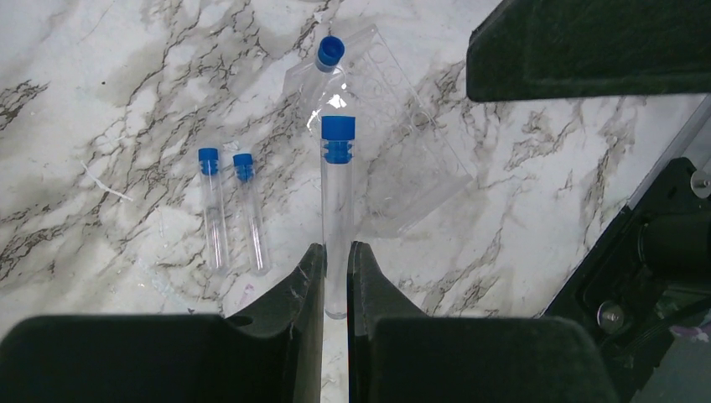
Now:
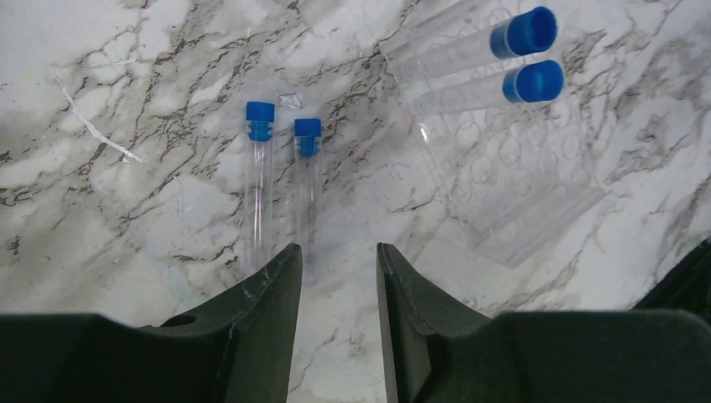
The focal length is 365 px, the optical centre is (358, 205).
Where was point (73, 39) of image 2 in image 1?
[86, 130]
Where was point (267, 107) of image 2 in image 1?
[212, 150]
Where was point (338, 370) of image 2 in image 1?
hidden
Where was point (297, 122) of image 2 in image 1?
[234, 157]
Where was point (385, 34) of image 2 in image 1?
[291, 92]
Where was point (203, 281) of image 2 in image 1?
[181, 282]
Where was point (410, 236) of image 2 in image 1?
[340, 231]
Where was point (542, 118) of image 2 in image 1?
[430, 128]
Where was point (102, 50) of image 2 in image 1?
[104, 134]
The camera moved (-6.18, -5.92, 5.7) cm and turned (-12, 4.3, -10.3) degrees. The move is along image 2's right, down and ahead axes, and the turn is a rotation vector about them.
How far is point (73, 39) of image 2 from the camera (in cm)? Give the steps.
Match in image 1: (86, 130)
Lens distortion: small
Corrected for the turn = (86, 130) rotated by (12, -4.3, 10.3) degrees = (42, -22)
Parallax in y = -22 - 39 = -61 px
Pixels from centre = -22 - 205 = -227 px
Depth = (focal length · move down - pixels from centre · move ahead) / parallax = (365 · (-5.92) - (-227) · 5.7) / (-61) = (-2160.8 - (-1293.9)) / (-61) = -866.9 / (-61) = 14.2 cm
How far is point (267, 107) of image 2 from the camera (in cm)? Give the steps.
Match in image 1: (212, 150)
Lens distortion: small
Corrected for the turn = (212, 150) rotated by (12, -4.3, 10.3) degrees = (189, 34)
Parallax in x = 189 - 267 = -78 px
Pixels from centre = 189 - 358 = -169 px
Depth = (focal length · move right - pixels from centre · move ahead) / parallax = (365 · (-6.18) - (-169) · 5.7) / (-78) = (-2255.7 - (-963.3)) / (-78) = -1292.4 / (-78) = 16.6 cm
